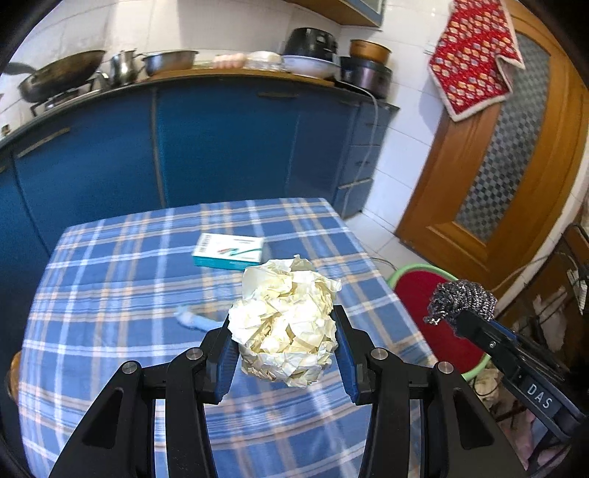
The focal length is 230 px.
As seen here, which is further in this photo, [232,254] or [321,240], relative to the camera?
[321,240]

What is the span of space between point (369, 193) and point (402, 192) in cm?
24.1

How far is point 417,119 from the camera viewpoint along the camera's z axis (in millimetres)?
972

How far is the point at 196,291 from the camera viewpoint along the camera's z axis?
258mm

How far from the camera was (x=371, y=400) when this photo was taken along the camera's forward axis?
0.208 ft

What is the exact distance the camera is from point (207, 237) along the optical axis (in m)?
0.302

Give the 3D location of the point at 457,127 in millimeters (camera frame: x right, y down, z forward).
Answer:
(839, -623, 777)

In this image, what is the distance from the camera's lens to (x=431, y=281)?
1.321 feet

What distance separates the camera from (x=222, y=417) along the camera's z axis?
15.9 cm

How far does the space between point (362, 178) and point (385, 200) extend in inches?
9.42

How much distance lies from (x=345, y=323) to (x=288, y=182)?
81.1cm

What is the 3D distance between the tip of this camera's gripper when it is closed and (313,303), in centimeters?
3.4

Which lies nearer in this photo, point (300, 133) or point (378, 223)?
point (300, 133)

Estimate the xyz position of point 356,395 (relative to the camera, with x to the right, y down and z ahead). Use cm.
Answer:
(2.3, 5.0, 6.4)

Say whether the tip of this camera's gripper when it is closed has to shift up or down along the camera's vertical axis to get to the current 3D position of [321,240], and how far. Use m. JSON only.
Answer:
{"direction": "up", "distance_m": 0.052}

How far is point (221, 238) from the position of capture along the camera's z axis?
0.306 meters

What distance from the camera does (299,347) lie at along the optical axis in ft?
0.301

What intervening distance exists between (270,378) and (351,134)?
107.0 cm

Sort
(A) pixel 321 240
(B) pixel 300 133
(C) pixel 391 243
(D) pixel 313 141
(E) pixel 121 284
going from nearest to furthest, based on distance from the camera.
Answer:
(E) pixel 121 284
(A) pixel 321 240
(B) pixel 300 133
(D) pixel 313 141
(C) pixel 391 243

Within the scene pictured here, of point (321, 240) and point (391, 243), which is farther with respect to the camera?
point (391, 243)

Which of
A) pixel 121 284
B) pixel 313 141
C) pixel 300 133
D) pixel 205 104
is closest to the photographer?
pixel 121 284

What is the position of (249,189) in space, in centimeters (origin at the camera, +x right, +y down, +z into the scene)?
(-13.6, -20.9, 73.8)

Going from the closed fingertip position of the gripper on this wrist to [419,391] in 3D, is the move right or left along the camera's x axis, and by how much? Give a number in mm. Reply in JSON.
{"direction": "right", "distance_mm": 48}

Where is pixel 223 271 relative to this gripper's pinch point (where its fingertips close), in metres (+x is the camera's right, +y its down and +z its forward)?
(-0.086, -0.008, 0.157)

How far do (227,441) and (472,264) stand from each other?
4.666ft

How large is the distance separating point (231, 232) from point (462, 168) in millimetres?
1177

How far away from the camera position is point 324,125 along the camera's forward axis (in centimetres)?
78.3
